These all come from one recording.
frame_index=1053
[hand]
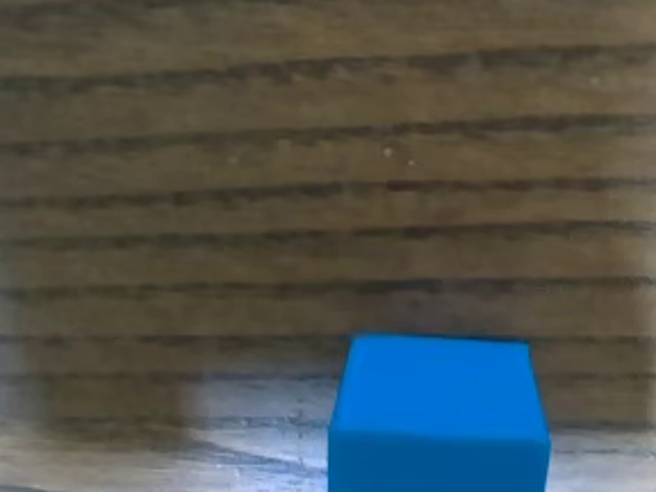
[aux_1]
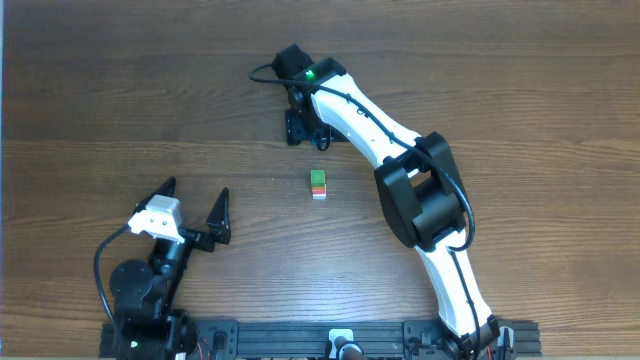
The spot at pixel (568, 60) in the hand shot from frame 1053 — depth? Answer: ~0.097 m
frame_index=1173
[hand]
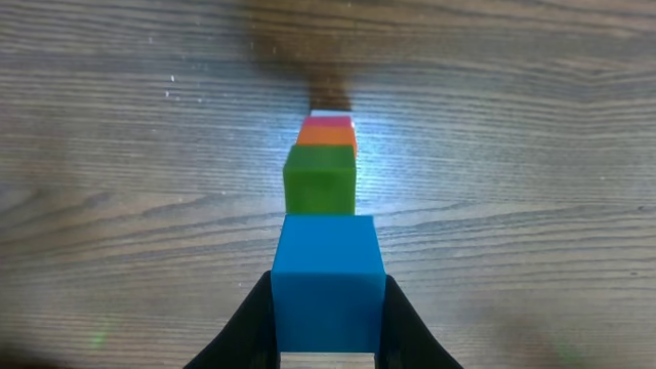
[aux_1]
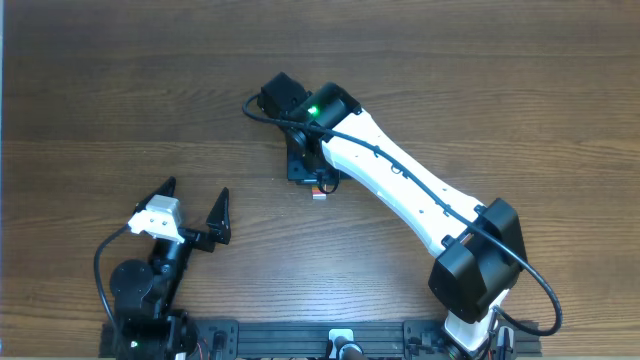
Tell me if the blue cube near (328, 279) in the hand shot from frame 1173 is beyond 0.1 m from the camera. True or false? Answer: false
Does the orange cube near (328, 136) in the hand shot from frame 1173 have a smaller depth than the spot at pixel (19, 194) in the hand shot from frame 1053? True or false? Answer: false
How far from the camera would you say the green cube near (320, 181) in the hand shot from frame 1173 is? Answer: ~0.116 m
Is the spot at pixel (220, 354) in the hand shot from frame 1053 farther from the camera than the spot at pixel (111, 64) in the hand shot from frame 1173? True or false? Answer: false
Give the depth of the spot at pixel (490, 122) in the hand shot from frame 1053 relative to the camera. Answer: ~0.101 m
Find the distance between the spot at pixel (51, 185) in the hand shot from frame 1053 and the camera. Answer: ~0.112 m
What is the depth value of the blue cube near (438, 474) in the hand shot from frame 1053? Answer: ~0.085 m
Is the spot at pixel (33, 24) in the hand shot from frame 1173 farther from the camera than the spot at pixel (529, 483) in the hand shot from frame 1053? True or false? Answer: true
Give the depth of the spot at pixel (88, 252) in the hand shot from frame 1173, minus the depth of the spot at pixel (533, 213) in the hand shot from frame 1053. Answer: 0.156 m
